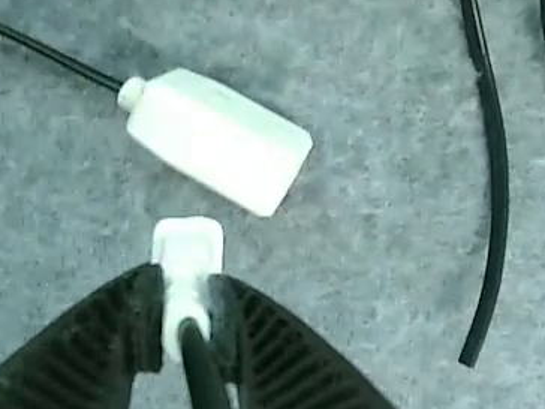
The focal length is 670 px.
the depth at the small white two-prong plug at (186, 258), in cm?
13.8 cm.

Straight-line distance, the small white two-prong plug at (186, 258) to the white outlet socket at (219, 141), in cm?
5.2 cm.

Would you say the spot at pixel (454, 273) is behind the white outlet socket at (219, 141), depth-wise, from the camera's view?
Yes.

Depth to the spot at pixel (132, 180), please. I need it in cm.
21.4 cm.

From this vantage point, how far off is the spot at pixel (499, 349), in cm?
22.9 cm.

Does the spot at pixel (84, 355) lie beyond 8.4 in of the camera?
No.

